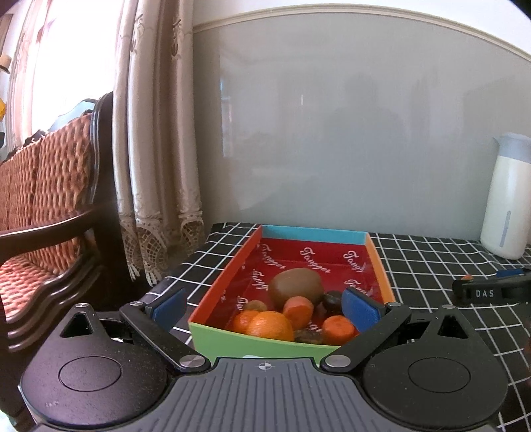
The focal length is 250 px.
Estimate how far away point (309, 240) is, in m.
0.367
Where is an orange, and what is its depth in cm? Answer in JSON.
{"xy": [269, 324], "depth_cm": 17.3}
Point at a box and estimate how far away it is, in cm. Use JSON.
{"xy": [345, 258], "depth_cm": 35.9}
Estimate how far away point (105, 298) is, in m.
0.560
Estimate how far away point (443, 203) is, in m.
0.449
